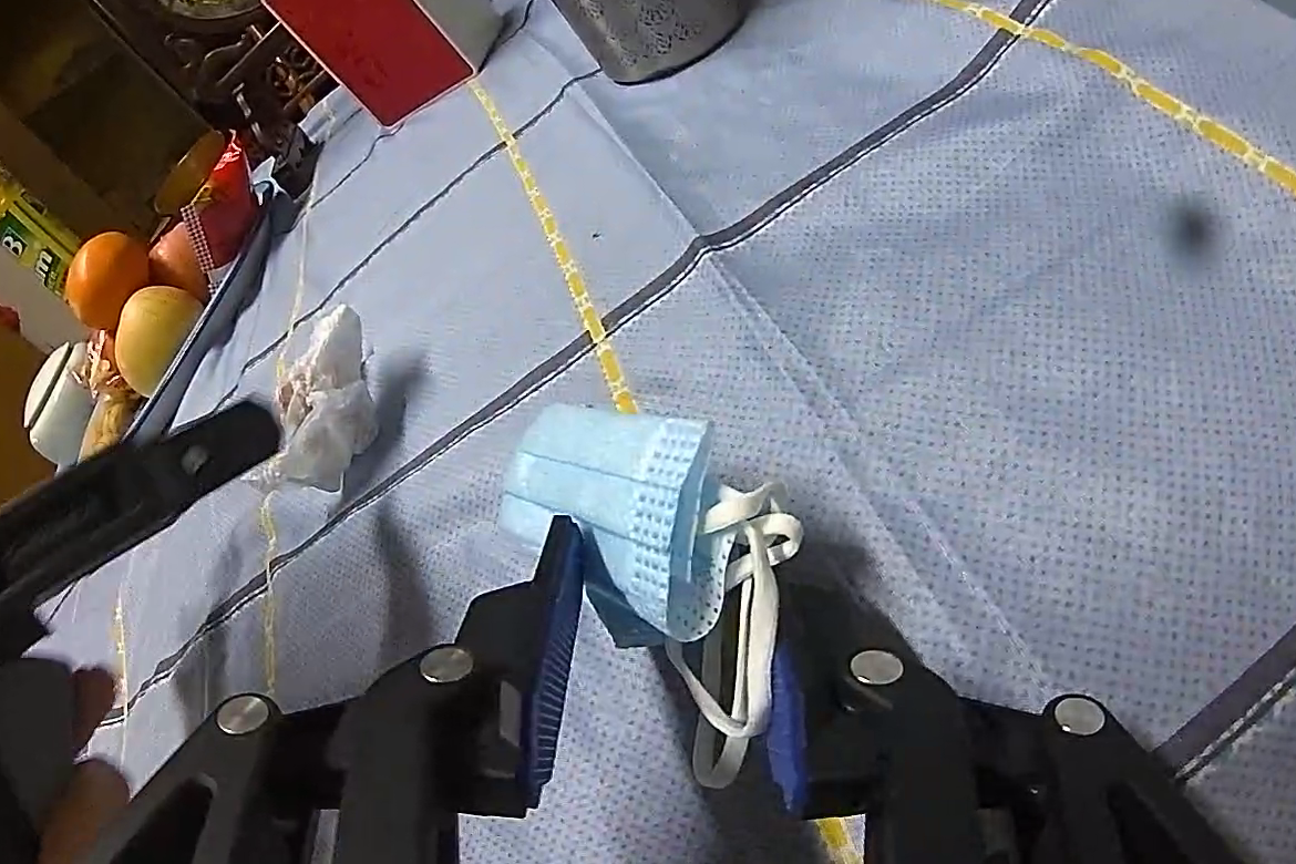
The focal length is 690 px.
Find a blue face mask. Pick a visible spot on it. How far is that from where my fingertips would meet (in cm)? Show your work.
Where the fingertips would meet: pixel (667, 554), depth ≈ 12.9 cm
Blue face mask: pixel (629, 474), depth ≈ 11.5 cm
Forward = object depth - fingertip depth = 11.5 - 12.9 = -1.4 cm
Right of the fingertips ≈ -0.7 cm
Down from the fingertips ≈ -1.8 cm
Straight-line distance = √(forward² + right² + down²) = √((-1.4)² + (-0.7)² + (-1.8)²) = 2.4 cm
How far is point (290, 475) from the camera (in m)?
0.20
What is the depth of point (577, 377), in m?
0.19
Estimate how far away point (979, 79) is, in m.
0.17
